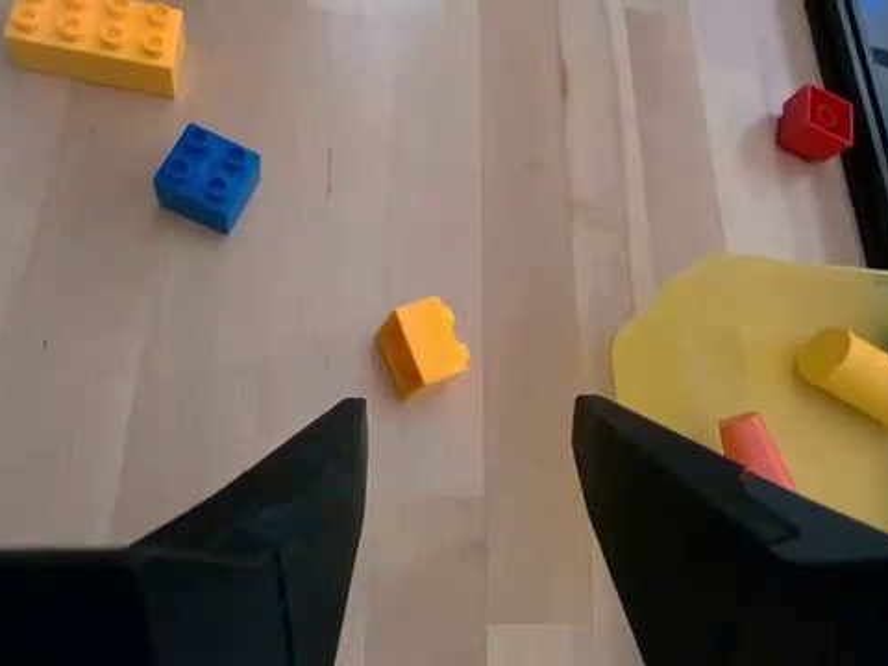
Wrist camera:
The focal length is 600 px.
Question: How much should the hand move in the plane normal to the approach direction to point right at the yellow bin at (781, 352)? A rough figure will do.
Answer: Right 18 centimeters, down 6 centimeters

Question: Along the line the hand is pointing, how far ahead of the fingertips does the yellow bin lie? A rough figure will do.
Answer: 19 centimeters

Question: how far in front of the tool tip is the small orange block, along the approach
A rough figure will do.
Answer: 12 centimeters

